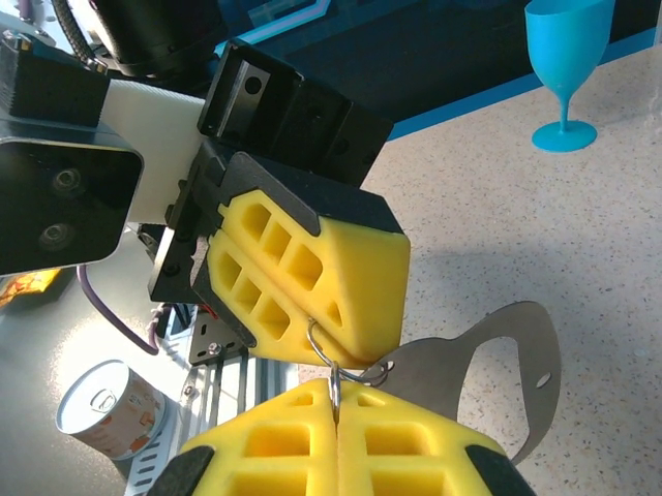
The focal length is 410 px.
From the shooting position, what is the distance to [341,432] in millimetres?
68

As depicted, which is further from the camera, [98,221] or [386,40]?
[386,40]

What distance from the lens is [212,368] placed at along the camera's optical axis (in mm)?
439

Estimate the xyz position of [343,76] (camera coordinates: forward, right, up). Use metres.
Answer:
(0.668, 0.019, 0.290)

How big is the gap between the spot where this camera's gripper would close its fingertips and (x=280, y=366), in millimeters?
343

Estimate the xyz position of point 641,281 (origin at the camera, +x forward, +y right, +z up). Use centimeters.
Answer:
(35.2, 27.2, -2.6)

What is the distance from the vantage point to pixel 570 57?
0.429 meters

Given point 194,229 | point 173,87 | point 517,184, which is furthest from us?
point 517,184

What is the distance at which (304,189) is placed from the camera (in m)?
0.118

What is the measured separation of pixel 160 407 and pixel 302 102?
0.368 metres

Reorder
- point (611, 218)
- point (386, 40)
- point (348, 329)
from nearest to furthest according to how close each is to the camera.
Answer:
point (348, 329)
point (611, 218)
point (386, 40)

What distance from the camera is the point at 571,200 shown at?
1.463ft

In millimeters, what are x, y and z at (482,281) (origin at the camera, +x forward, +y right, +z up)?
(407, 151, -30)

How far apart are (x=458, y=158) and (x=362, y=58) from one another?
0.779 ft

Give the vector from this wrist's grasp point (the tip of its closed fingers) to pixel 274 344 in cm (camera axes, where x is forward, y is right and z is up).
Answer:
(2.6, -1.8, 0.7)

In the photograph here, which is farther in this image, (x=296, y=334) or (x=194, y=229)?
(x=194, y=229)

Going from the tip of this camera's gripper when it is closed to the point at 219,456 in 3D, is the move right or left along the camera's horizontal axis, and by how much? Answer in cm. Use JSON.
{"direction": "left", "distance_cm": 1.9}

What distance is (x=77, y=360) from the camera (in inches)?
20.79

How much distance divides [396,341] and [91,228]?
9.7 centimetres

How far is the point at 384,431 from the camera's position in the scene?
7.2 cm

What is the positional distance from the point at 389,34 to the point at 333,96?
571mm

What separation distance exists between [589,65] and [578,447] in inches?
15.56

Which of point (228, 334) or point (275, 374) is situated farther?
point (228, 334)

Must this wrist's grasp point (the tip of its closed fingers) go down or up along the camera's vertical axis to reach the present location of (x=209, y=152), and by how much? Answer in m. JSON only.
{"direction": "up", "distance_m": 0.067}

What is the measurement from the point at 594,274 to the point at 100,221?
40.1cm

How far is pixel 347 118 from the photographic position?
5.98 inches

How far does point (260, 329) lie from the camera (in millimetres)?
122
